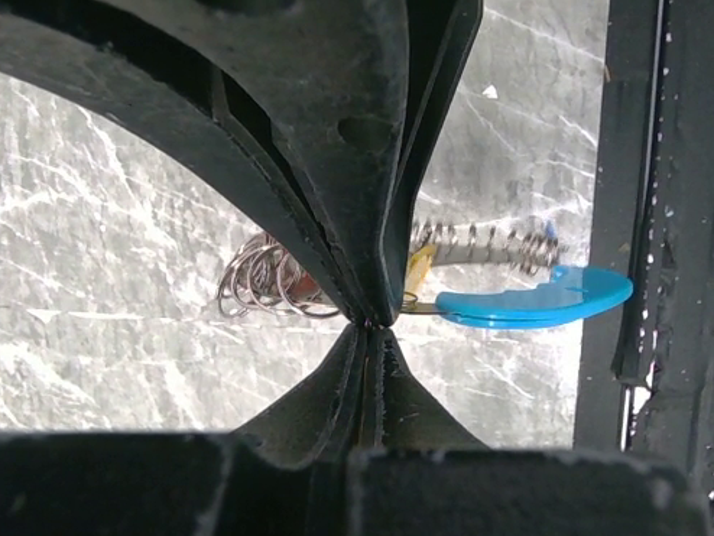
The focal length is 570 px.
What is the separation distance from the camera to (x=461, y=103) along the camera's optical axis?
37.9 centimetres

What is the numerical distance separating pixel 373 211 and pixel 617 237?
333mm

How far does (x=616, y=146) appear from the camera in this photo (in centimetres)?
36.6

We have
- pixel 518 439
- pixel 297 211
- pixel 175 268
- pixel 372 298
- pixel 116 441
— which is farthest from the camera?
pixel 175 268

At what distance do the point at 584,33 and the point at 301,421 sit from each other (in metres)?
0.360

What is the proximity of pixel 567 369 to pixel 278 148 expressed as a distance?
36.0 cm

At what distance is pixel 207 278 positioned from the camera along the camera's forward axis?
0.435 m

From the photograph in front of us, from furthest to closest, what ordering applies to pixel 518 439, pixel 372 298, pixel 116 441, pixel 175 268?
1. pixel 175 268
2. pixel 518 439
3. pixel 372 298
4. pixel 116 441

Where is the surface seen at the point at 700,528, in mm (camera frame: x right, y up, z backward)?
(19, -15, -30)

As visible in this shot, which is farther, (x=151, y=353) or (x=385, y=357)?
(x=151, y=353)

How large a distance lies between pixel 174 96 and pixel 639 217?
1.218ft

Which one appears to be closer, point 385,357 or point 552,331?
point 385,357

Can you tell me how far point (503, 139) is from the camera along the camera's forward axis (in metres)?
0.377

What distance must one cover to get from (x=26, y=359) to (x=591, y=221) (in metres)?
0.456

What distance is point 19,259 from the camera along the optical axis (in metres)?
0.466

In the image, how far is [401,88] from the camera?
6.3 cm

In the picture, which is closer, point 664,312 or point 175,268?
point 664,312

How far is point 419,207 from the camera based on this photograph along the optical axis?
0.395m

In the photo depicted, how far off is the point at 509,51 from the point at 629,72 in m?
0.080

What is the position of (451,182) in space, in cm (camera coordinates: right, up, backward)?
(6.6, 5.9, -38.8)

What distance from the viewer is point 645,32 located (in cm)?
35.2

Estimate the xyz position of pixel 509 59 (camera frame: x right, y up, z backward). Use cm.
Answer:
(10.1, 13.8, -36.9)

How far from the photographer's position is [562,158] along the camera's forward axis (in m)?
0.372
